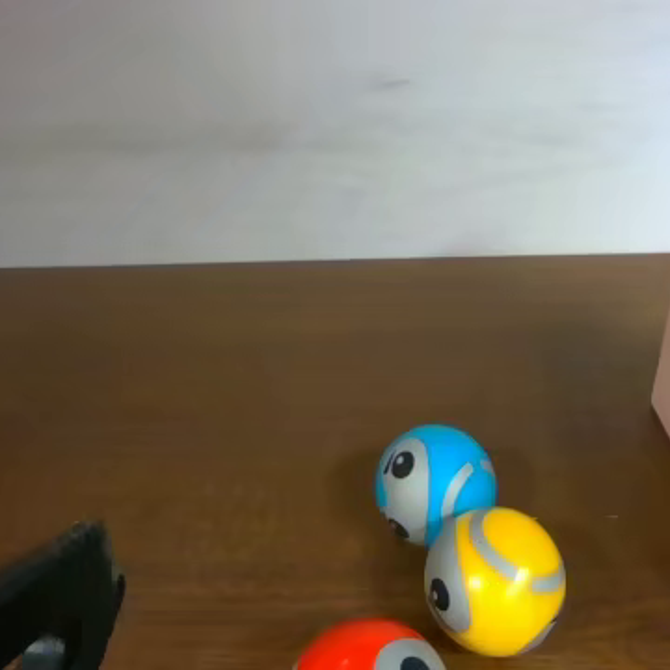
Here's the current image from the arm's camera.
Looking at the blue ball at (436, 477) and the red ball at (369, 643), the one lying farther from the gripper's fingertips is the blue ball.
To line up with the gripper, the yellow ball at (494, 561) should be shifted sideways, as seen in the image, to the left.
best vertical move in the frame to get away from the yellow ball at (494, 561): up
